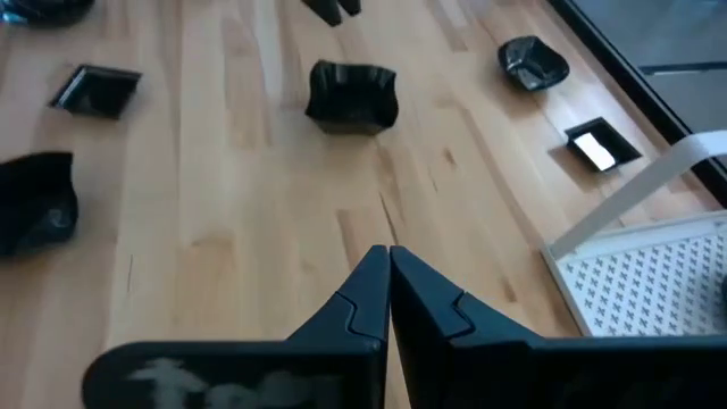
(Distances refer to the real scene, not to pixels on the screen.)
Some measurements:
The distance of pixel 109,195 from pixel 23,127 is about 12 centimetres.
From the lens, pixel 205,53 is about 42 centimetres away.
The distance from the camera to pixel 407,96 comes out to 42 centimetres.
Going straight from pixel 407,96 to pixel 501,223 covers 18 centimetres.
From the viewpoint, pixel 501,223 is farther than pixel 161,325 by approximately 8 centimetres.
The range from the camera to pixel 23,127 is 34 centimetres.
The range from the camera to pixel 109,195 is 31 centimetres.
